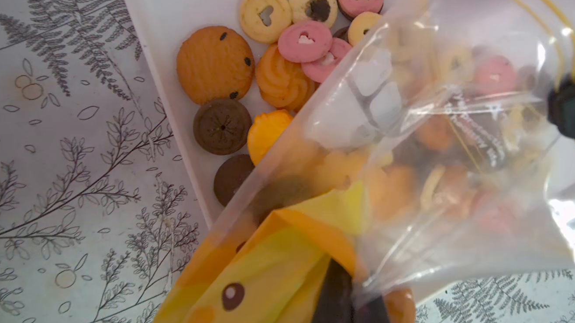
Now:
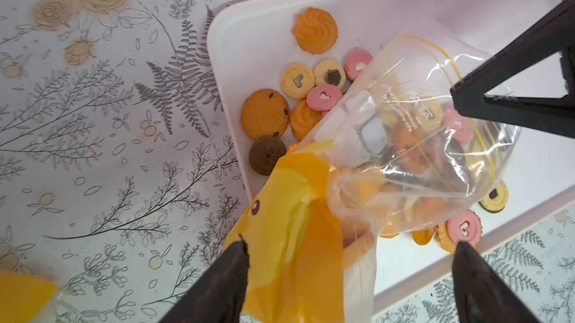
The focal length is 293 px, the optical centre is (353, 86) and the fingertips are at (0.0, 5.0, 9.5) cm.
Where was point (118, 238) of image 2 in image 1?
[1, 251]
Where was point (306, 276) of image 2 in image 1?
out of view
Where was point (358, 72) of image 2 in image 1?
[357, 2]
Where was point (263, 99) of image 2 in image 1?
[211, 42]
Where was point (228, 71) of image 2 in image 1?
out of view
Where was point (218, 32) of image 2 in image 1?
out of view
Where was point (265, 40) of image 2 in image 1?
out of view
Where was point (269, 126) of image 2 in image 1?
[222, 84]
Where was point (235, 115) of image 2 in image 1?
[168, 68]
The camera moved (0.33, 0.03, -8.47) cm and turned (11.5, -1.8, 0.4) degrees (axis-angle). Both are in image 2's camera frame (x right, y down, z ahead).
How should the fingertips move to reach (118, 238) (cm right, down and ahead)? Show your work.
Match in image 1: (1, 251)
Lens distortion: small
With the camera's turn undone = (1, 251) rotated by (-11.5, 1.8, -0.4) degrees = (-25, 333)
Shift in x = -25 − 118 = -143 px
Pixels from centre = -25 − 353 = -378 px
Depth = (focal length × move right − pixels from centre × move ahead) / shift = (293 × 0.33 − (-378) × (-8.47)) / (-143) = (96.69 − 3201.66) / (-143) = -3104.97 / (-143) = 21.7 cm
Right of the camera ≈ -17.4 cm
Down from the camera ≈ 10.6 cm
From the fingertips = (right, down, depth) − fingertips = (-17.4, 10.6, 21.7) − (0.0, 5.0, 9.5) = (-17.4, 5.6, 12.2) cm
Between the fingers? no
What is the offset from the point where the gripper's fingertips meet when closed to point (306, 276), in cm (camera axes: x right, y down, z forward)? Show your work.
Match in image 1: out of view, so can't triangulate
Depth by eye ≈ 13.6 cm
Right of the camera ≈ -2.2 cm
Down from the camera ≈ 8.3 cm
From the fingertips = (right, down, depth) − fingertips = (-2.2, 8.3, 13.6) − (0.0, 5.0, 9.5) = (-2.2, 3.3, 4.1) cm
Between the fingers? no
